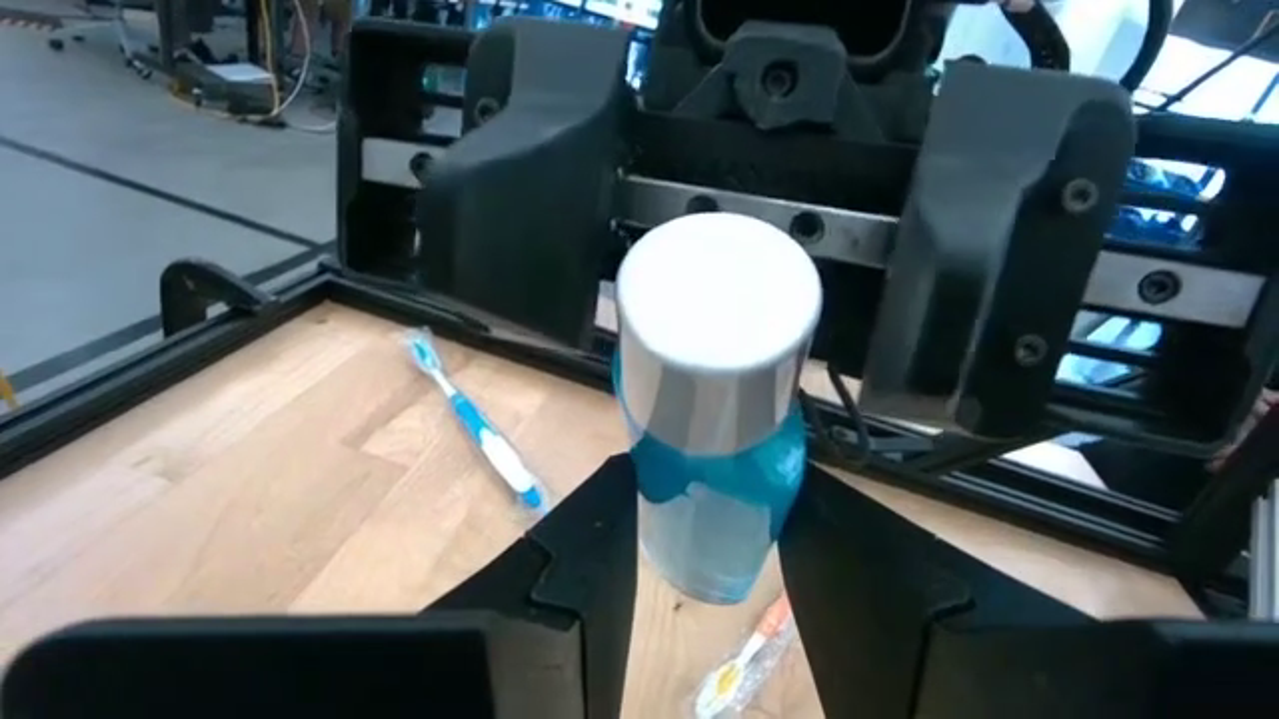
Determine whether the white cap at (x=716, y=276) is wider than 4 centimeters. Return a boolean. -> false
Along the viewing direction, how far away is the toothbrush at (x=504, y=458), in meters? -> Its depth is about 0.407 meters.
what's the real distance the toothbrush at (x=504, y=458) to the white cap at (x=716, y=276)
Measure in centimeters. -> The distance is about 35.7 centimeters.
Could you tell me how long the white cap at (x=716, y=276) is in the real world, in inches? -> It's 1.1 inches long.
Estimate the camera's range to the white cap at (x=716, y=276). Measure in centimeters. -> 6.9 centimeters or so.
